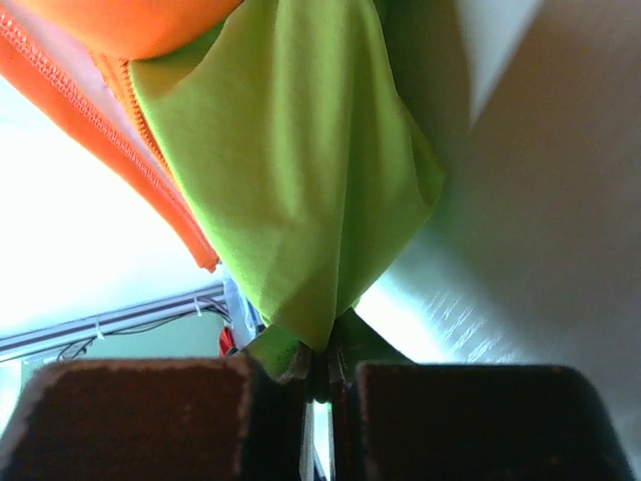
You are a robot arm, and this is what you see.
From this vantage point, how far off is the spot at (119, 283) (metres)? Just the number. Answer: 0.617
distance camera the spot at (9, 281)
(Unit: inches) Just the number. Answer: 20.5
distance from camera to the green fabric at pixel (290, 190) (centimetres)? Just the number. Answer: 9.8
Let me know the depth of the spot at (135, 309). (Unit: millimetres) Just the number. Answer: 671
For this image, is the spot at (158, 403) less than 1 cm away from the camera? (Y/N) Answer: N
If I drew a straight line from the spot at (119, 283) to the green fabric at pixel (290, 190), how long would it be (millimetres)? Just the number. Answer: 613
